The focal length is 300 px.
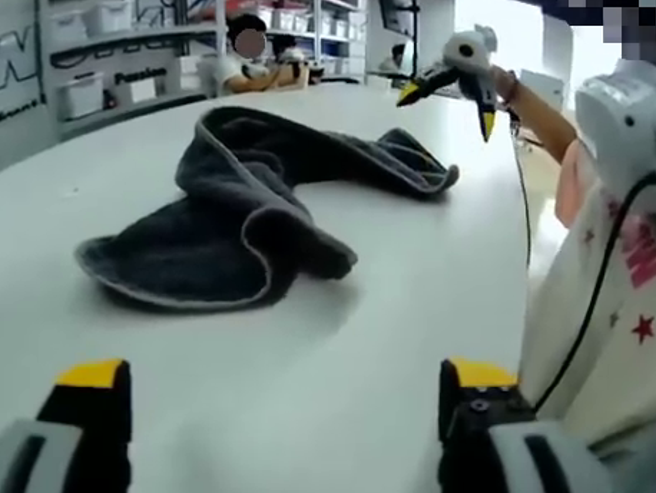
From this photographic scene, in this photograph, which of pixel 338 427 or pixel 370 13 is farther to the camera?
pixel 370 13

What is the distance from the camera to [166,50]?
2070 millimetres

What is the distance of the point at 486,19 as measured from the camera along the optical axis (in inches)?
143.17

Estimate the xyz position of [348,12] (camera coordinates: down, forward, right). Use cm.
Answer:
(-372.3, 376.4, 43.9)

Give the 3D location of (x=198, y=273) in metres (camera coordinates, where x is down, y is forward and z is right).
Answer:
(0.023, 0.232, -0.106)

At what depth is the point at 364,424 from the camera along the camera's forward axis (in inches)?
5.86

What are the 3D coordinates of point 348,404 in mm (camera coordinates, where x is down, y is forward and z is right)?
(93, 160, 14)

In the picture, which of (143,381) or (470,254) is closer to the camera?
(143,381)

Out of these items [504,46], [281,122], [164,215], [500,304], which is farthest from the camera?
[504,46]

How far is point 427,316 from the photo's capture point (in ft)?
0.72

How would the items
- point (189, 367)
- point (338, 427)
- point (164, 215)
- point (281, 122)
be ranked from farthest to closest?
1. point (281, 122)
2. point (164, 215)
3. point (189, 367)
4. point (338, 427)

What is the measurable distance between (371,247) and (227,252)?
137 mm

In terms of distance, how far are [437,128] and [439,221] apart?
0.60 meters

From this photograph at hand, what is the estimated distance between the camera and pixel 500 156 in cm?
62.1

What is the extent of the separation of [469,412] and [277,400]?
0.391 feet

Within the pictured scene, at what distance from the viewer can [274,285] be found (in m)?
0.24

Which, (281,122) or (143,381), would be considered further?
(281,122)

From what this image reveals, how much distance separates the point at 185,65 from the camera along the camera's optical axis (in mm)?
1983

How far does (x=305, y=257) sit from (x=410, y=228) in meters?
0.13

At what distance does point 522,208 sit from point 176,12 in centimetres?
323.5

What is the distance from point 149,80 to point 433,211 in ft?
8.07

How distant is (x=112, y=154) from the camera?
0.53m

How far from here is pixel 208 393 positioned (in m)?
0.16
